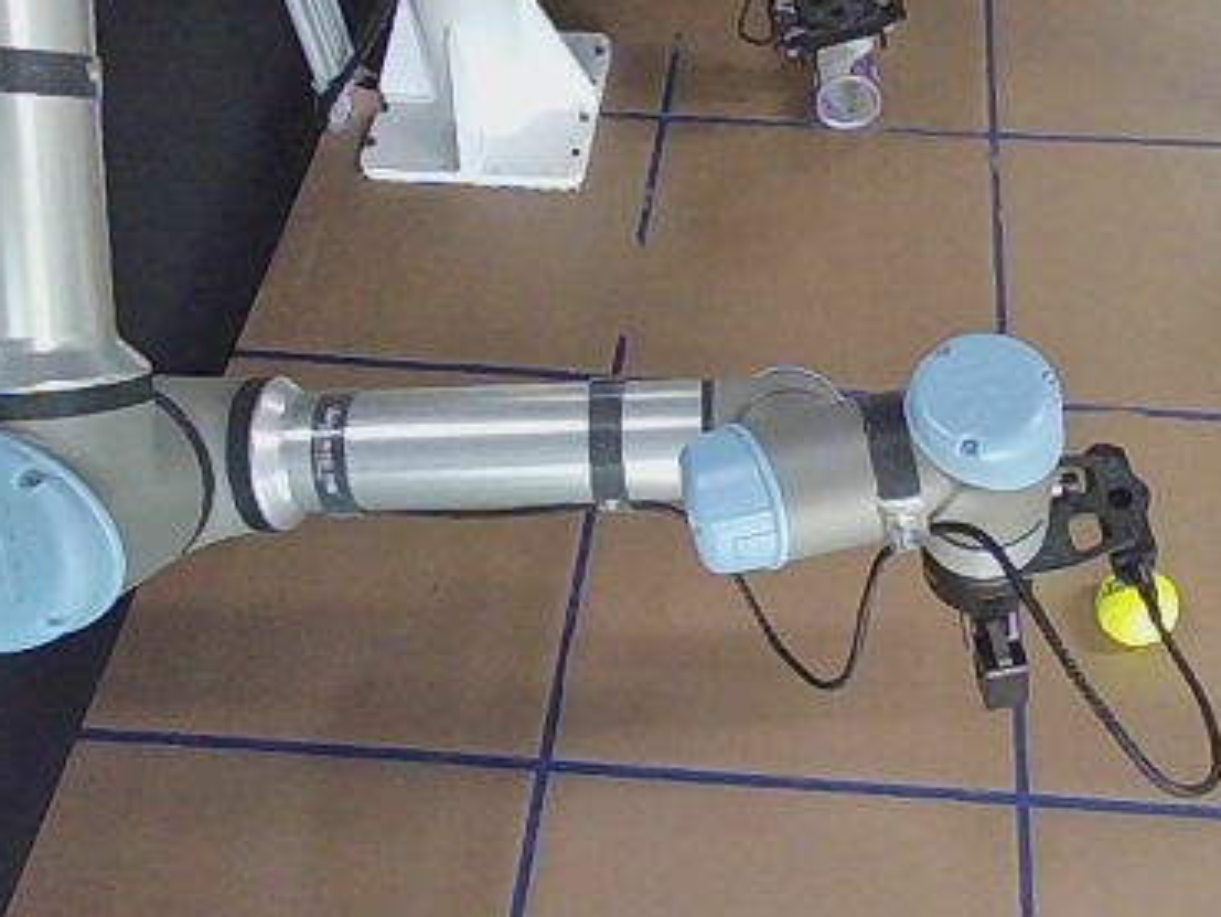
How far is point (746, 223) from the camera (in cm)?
137.8
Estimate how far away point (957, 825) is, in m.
0.992
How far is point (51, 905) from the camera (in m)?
0.958
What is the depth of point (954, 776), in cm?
101.7
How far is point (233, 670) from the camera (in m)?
1.069
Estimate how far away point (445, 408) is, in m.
0.729
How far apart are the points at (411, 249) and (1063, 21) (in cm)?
87.4
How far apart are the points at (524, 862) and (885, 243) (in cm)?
74.3
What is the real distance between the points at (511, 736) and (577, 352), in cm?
41.3
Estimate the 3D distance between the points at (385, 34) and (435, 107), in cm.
9.8
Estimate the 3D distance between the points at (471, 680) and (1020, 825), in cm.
48.1
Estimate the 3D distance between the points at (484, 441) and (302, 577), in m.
0.494
